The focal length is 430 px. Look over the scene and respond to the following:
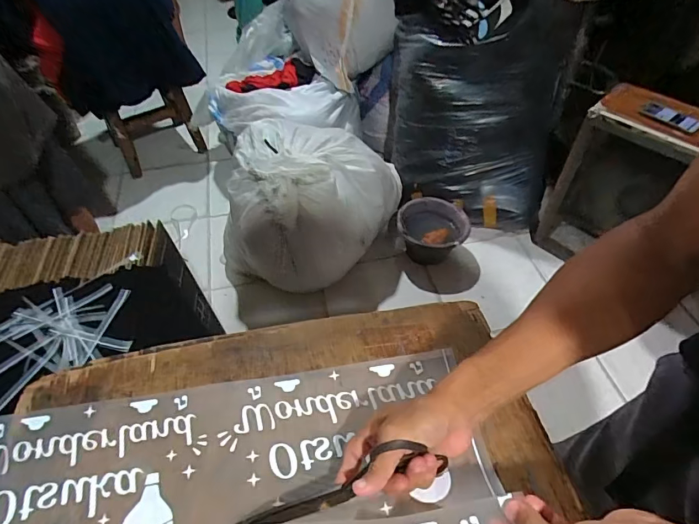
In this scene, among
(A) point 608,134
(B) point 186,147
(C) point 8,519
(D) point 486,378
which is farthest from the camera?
(B) point 186,147

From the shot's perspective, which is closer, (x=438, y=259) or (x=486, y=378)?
(x=486, y=378)

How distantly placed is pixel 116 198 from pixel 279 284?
1.18 m

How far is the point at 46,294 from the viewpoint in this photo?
83.1 centimetres

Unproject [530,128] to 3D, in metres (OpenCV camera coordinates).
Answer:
(0.716, -0.528, 1.703)

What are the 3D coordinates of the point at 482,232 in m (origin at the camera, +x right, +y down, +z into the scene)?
(0.536, -0.119, 1.737)

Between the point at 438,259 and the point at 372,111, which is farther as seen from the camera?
the point at 372,111

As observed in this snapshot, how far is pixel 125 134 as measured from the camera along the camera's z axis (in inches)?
87.38

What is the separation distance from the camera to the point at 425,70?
1.49m

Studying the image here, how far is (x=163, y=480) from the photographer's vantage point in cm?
46.3

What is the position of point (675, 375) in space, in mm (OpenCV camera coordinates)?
(345, 120, 454)

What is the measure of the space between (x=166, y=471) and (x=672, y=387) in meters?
0.55

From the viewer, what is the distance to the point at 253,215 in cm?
133.0

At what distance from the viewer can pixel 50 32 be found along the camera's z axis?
5.198 ft

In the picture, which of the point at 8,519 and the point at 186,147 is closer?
the point at 8,519

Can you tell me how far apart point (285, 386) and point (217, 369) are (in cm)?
9.2

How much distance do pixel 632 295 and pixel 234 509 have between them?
0.43m

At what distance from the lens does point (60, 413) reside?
50.9cm

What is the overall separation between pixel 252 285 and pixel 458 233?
0.82 meters

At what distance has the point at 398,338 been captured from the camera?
58.0 centimetres

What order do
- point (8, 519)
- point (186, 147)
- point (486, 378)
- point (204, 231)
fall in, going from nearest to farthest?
point (486, 378) < point (8, 519) < point (204, 231) < point (186, 147)

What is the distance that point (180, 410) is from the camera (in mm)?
510

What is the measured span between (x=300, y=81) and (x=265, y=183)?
89.6cm
